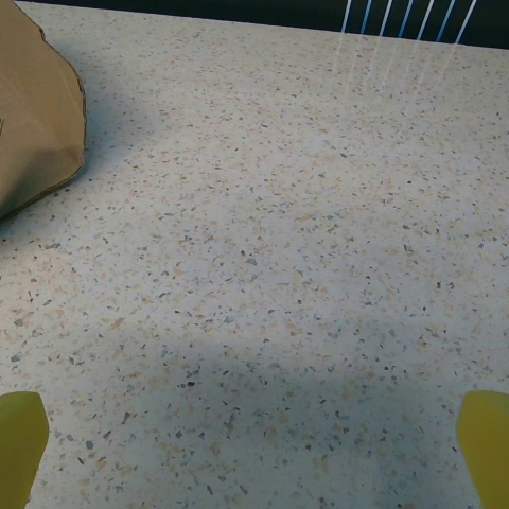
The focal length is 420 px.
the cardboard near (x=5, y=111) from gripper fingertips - 27.8 cm
